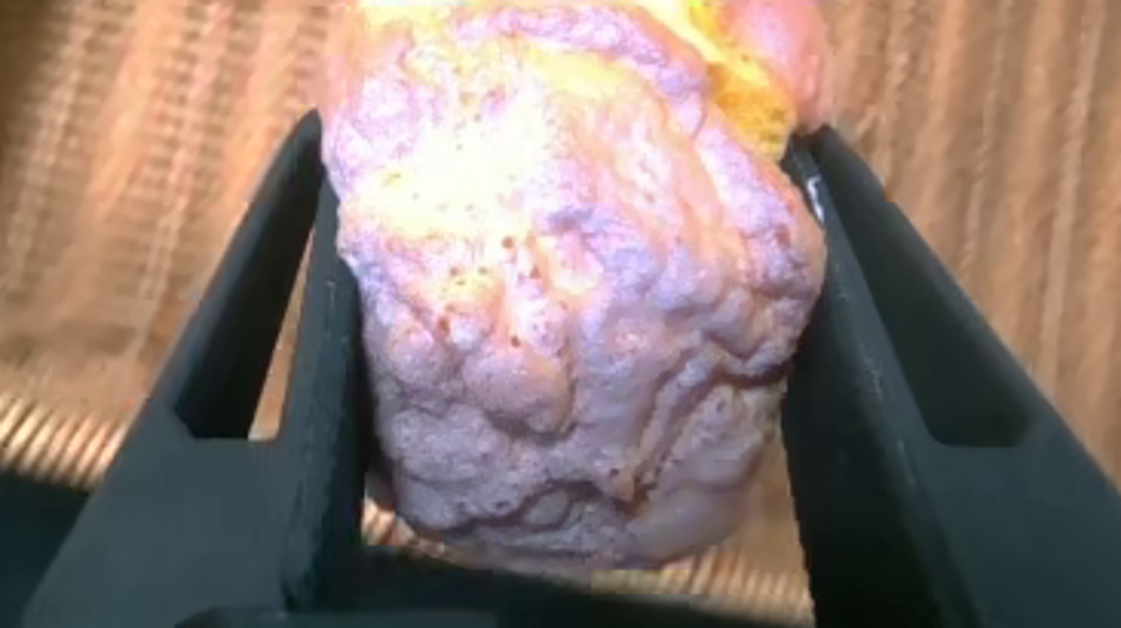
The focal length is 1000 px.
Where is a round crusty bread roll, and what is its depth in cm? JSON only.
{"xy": [586, 314], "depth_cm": 8.4}
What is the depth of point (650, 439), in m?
0.090
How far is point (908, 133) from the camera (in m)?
0.266
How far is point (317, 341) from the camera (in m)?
0.085
